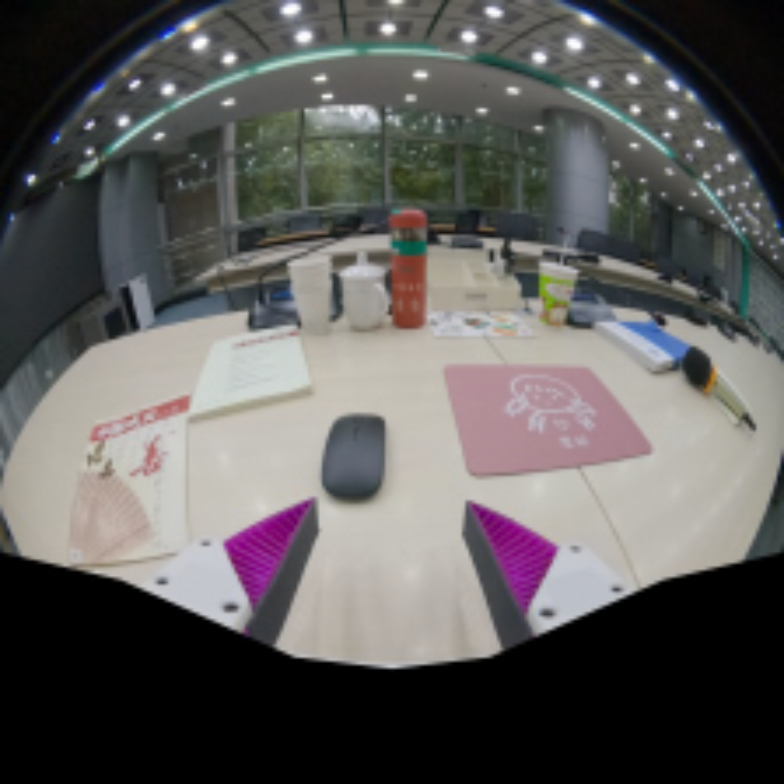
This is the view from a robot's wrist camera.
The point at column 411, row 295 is 0.07 metres above the table.
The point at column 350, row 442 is 0.02 metres above the table.
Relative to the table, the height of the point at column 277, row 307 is 0.04 metres.
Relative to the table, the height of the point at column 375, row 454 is 0.02 metres.
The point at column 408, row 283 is 0.09 metres above the table.
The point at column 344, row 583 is 0.00 metres above the table.
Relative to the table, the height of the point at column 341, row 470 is 0.02 metres.
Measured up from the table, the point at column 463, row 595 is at 0.00 metres.
